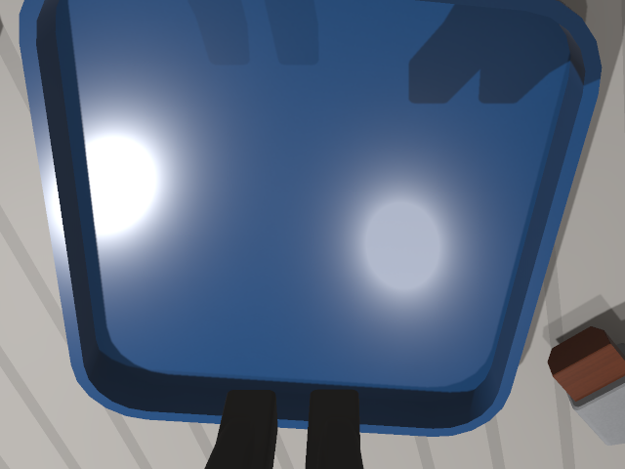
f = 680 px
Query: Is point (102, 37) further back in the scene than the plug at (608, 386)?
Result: no
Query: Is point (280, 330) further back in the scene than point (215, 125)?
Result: yes
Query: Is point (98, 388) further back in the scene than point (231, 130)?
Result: yes
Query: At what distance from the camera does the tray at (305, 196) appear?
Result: 7.4 inches
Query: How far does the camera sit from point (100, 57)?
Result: 6.7 inches
